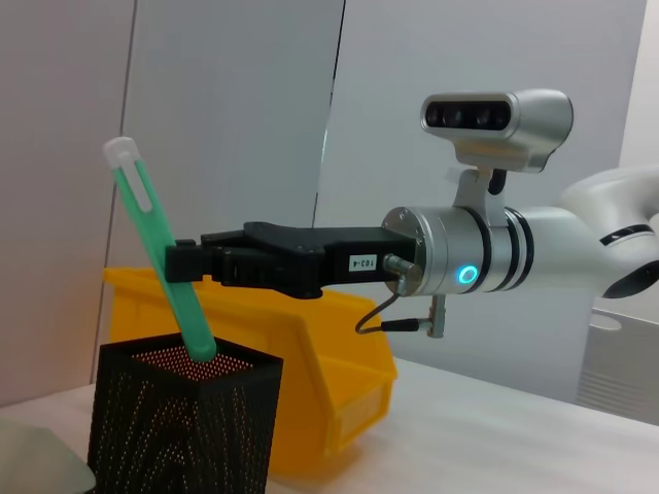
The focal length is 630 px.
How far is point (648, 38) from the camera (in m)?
1.963
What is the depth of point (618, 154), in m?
0.826
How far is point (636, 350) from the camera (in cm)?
161.6
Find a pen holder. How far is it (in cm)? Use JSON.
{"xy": [181, 426], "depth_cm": 30.6}
